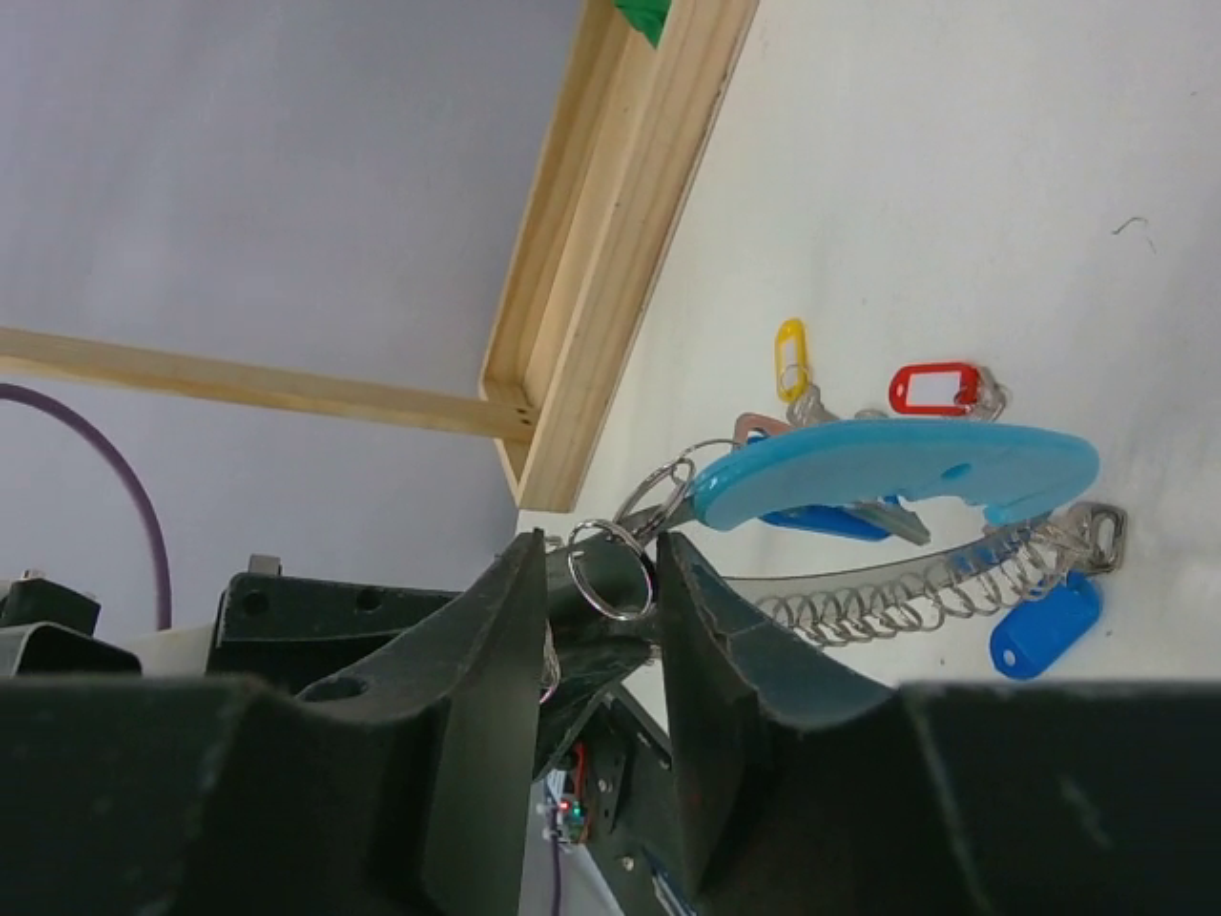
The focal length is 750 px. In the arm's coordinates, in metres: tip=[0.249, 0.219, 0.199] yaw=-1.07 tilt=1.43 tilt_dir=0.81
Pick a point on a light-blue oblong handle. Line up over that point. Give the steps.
Light-blue oblong handle: pixel (1019, 472)
Where the gripper would land: (1161, 604)
Gap right in the image ≈ 0.032 m (as if seen from straight overhead; perspective puts the point's pixel left of the landing spot)
Gap up in the image ≈ 0.018 m
Image right, in the arm's axes = (cos(yaw), sin(yaw)) = (cos(-1.07), sin(-1.07)) = (0.480, -0.877)
Image up, in the arm's axes = (-sin(yaw), cos(yaw)) = (0.877, 0.480)
Move = gap right × image right + gap up × image up = 0.032 × (0.480, -0.877) + 0.018 × (0.877, 0.480) = (0.031, -0.019) m
Goal = tip + move = (0.249, 0.219) + (0.031, -0.019) = (0.280, 0.200) m
Length of the move = √(0.031² + (-0.019)²) = 0.036 m
Already lined up (within 0.02 m)? 0.036 ≥ 0.02, so no
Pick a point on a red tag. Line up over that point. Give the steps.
Red tag: pixel (935, 390)
Where the gripper would land: (1161, 604)
Gap right in the image ≈ -0.064 m
Gap up in the image ≈ 0.099 m
Image right, in the arm's axes = (cos(yaw), sin(yaw)) = (cos(-1.07), sin(-1.07)) = (0.480, -0.877)
Image up, in the arm's axes = (-sin(yaw), cos(yaw)) = (0.877, 0.480)
Move = gap right × image right + gap up × image up = -0.064 × (0.480, -0.877) + 0.099 × (0.877, 0.480) = (0.056, 0.104) m
Goal = tip + move = (0.249, 0.219) + (0.056, 0.104) = (0.305, 0.323) m
Length of the move = √(0.056² + 0.104²) = 0.118 m
Already lined up (within 0.02 m)? 0.118 ≥ 0.02, so no
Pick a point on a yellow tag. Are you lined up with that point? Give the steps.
Yellow tag: pixel (794, 376)
Where the gripper would land: (1161, 604)
Gap right in the image ≈ -0.152 m
Gap up in the image ≈ 0.143 m
Image right, in the arm's axes = (cos(yaw), sin(yaw)) = (cos(-1.07), sin(-1.07)) = (0.480, -0.877)
Image up, in the arm's axes = (-sin(yaw), cos(yaw)) = (0.877, 0.480)
Move = gap right × image right + gap up × image up = -0.152 × (0.480, -0.877) + 0.143 × (0.877, 0.480) = (0.052, 0.202) m
Goal = tip + move = (0.249, 0.219) + (0.052, 0.202) = (0.301, 0.421) m
Length of the move = √(0.052² + 0.202²) = 0.209 m
Lined up (within 0.02 m)? 0.209 ≥ 0.02, so no
